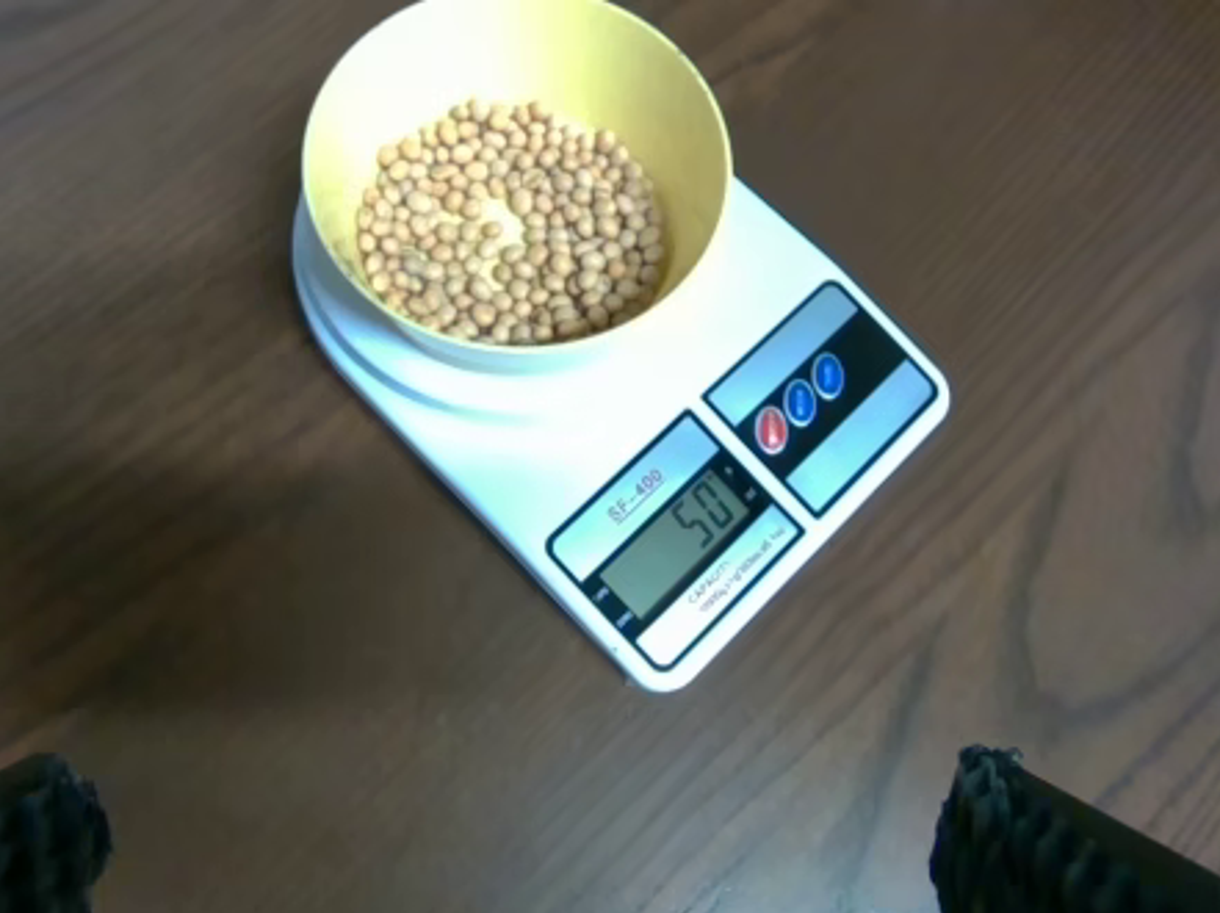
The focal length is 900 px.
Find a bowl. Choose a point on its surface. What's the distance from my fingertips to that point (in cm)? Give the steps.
Where the fingertips would meet: pixel (516, 816), depth ≈ 9.5 cm
Bowl: pixel (571, 53), depth ≈ 28.8 cm
Ahead = object depth - fingertip depth = 28.8 - 9.5 = 19.3 cm
Right of the fingertips ≈ 1.6 cm
Down from the fingertips ≈ -17.7 cm
Straight-line distance = √(ahead² + right² + down²) = √(19.3² + 1.6² + (-17.7)²) = 26.2 cm
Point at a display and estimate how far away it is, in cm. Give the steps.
Location: (695, 524)
Opposite edges: (620, 596), (732, 489)
Size in pixels = √((732 - 620)² + (596 - 489)²) = 155 px
Real size ≈ 5.1 cm
Distance from the camera = focal length × real size / size in pixels = 900 × 5.1 / 155 = 29.6 cm
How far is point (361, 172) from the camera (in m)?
0.28
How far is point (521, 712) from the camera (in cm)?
28.3
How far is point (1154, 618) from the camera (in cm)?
30.2
